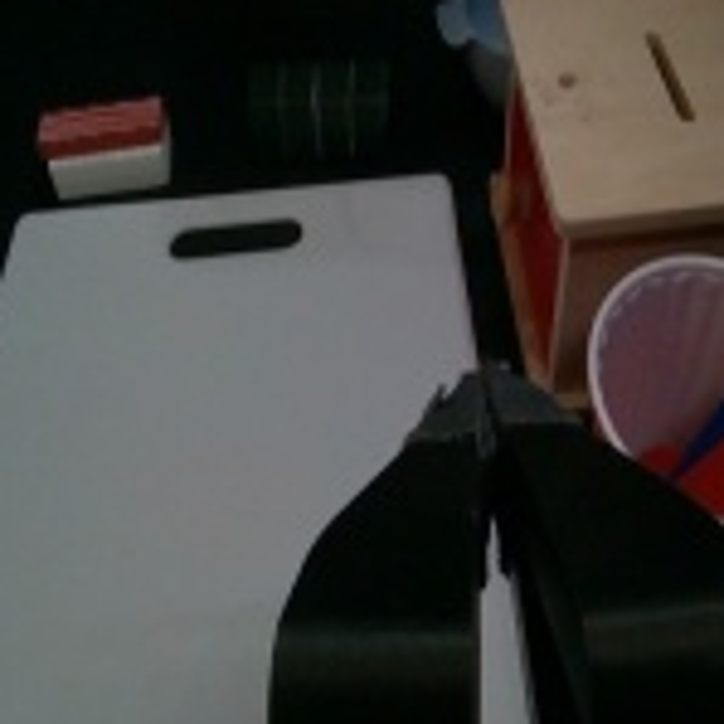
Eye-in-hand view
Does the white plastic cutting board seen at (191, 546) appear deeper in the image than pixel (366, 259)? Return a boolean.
false
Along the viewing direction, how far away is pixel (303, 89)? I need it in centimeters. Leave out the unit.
50
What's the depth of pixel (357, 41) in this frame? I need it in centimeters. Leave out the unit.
59
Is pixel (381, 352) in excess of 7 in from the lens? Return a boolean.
true
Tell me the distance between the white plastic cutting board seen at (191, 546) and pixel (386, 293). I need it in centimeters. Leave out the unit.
15
